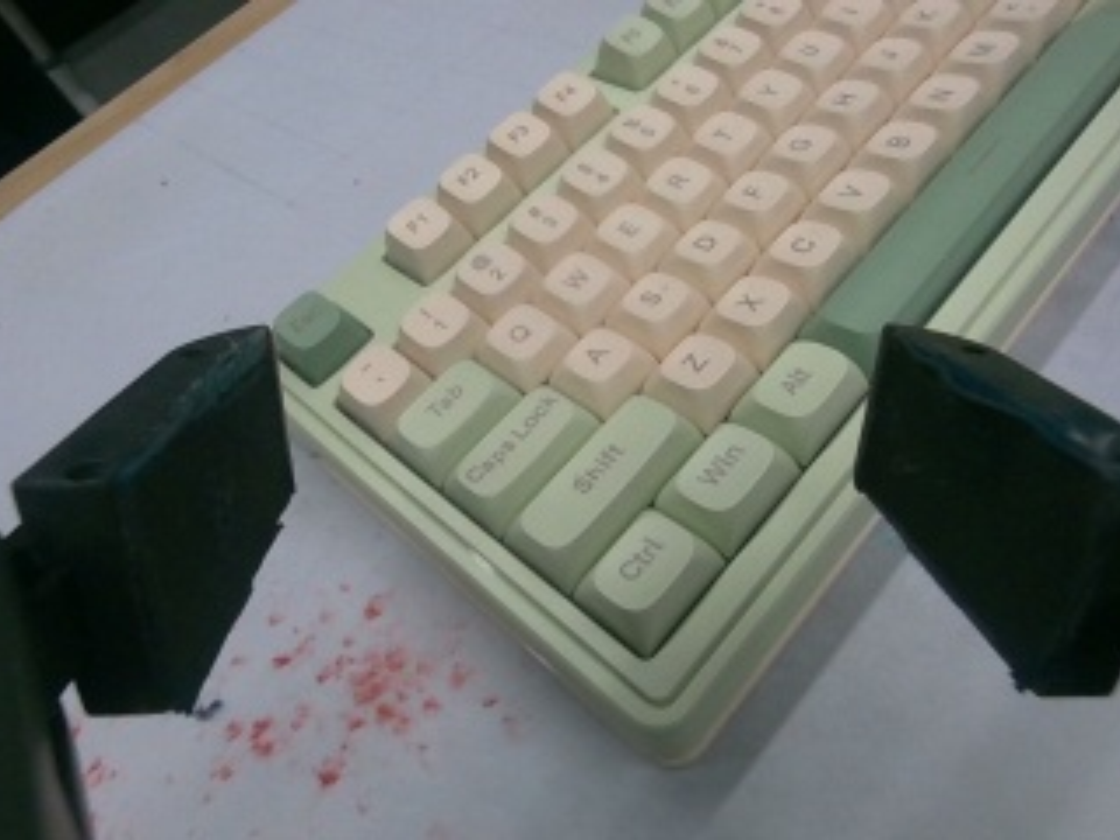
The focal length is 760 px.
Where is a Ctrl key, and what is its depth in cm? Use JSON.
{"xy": [645, 575], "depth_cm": 13.2}
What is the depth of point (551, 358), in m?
0.17
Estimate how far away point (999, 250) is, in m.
0.16
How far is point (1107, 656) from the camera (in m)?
0.07
